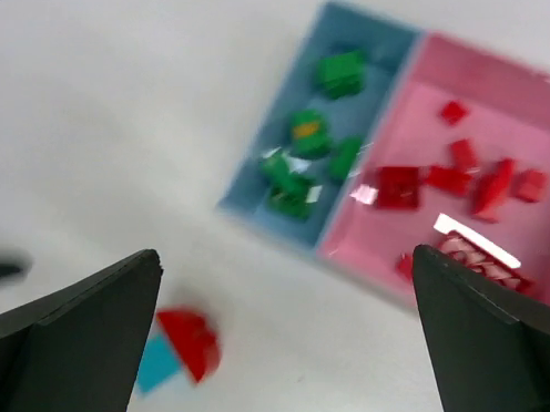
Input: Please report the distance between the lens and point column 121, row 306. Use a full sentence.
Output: Point column 121, row 306 has a depth from the camera of 12.1 cm.
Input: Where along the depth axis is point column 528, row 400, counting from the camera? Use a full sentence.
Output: Relative to the camera, point column 528, row 400 sits at a depth of 7.2 cm.
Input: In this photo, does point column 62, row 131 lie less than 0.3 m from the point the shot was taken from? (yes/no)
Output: No.
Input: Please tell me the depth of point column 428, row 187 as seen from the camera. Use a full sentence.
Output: Point column 428, row 187 is at a depth of 32.9 cm.
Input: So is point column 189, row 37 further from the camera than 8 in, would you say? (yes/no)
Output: Yes.
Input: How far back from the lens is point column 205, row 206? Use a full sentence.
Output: Point column 205, row 206 sits 37.4 cm from the camera.
